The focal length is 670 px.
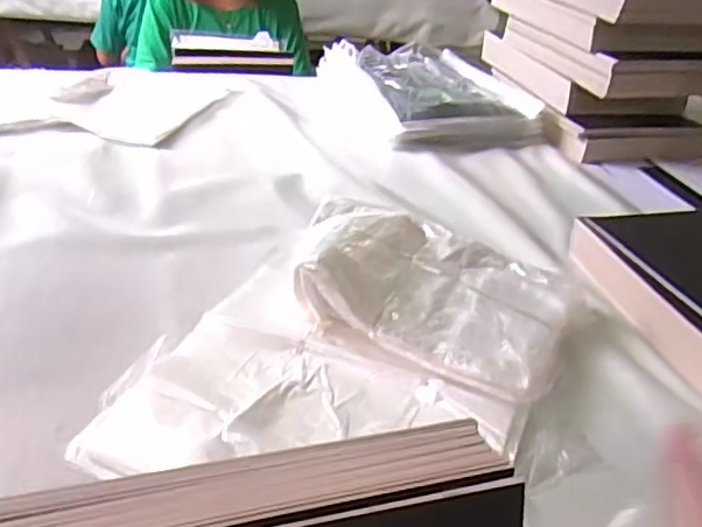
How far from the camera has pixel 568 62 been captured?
1.140 meters

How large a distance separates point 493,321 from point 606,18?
626 mm

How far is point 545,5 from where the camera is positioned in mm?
1202

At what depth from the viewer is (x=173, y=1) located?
5.085 ft

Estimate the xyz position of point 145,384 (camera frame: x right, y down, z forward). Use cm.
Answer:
(-18.3, 10.7, 59.5)

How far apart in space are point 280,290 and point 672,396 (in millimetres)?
403

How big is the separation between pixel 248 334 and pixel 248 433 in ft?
0.473

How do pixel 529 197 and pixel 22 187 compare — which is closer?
pixel 22 187

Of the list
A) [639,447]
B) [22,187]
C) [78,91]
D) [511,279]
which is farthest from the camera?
[78,91]

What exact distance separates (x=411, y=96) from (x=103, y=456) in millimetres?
840

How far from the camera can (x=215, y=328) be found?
0.668 metres

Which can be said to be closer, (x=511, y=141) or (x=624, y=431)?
(x=624, y=431)

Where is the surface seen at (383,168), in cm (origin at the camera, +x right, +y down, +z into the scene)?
(5.2, -15.3, 108.4)

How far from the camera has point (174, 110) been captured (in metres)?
1.166

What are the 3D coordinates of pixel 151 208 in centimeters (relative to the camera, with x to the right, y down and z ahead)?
(-26.1, -7.2, 87.5)

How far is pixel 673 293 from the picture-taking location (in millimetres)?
710

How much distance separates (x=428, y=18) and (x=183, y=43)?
1.189 meters

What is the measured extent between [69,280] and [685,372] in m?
0.650

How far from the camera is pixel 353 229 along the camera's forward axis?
757 millimetres

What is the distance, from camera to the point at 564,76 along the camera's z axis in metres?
1.155

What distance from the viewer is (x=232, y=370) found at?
0.622m

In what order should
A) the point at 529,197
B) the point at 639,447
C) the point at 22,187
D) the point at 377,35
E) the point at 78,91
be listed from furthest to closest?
the point at 377,35 → the point at 78,91 → the point at 529,197 → the point at 22,187 → the point at 639,447

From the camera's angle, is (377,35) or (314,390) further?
(377,35)
